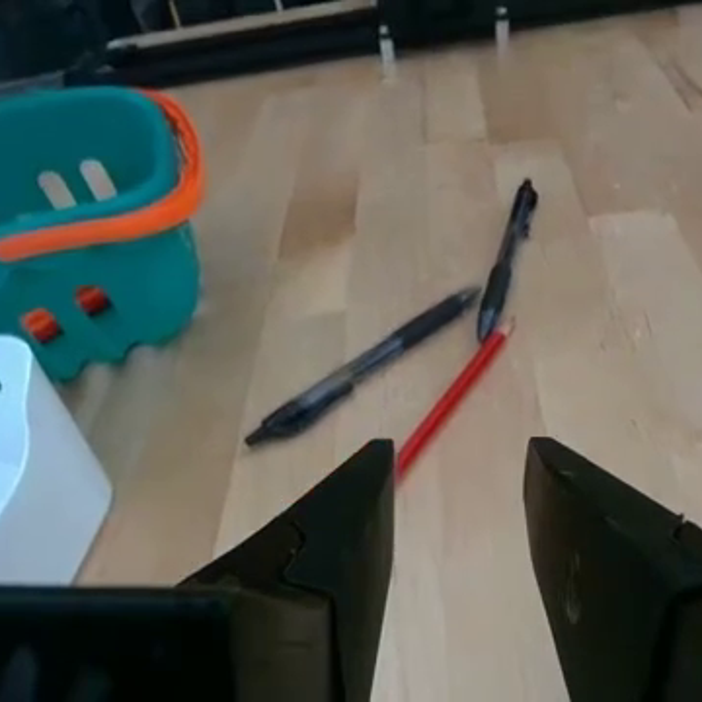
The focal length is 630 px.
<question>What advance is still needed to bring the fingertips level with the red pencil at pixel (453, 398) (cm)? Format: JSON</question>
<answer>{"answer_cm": 17.2}</answer>
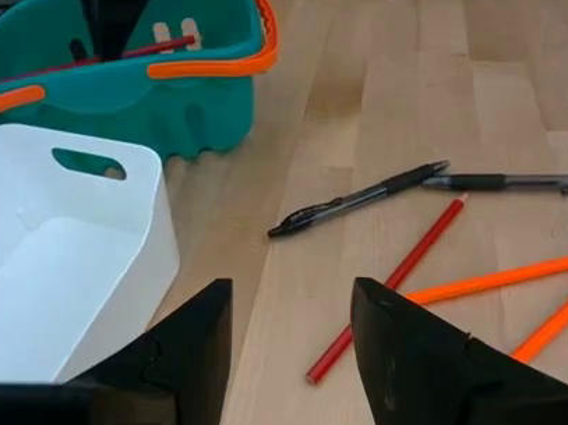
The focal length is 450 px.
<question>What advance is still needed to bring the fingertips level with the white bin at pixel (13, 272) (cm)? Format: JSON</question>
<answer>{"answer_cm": 17.7}</answer>
